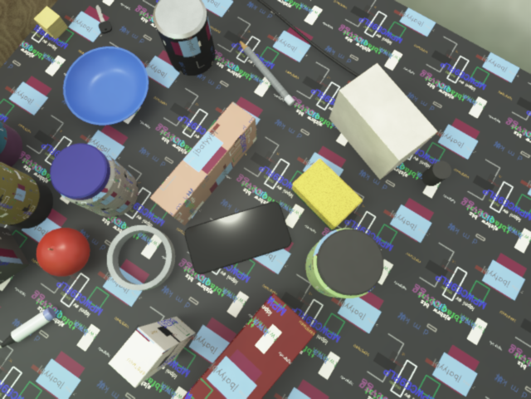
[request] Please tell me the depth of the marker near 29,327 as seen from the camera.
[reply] 58.1 cm
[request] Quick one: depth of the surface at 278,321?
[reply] 52.8 cm
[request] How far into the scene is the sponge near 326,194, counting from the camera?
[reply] 59.9 cm
